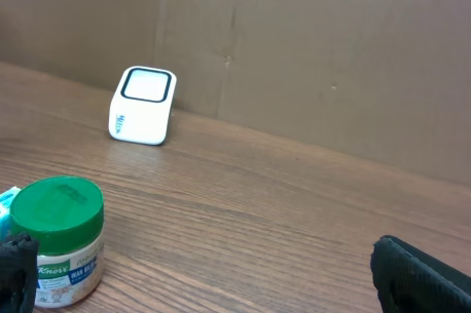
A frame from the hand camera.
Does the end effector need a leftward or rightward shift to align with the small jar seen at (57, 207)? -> left
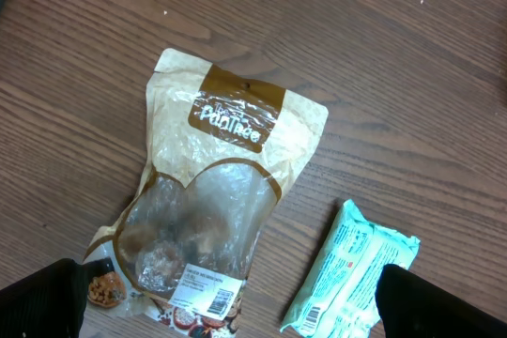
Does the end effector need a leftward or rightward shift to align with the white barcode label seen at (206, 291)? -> left
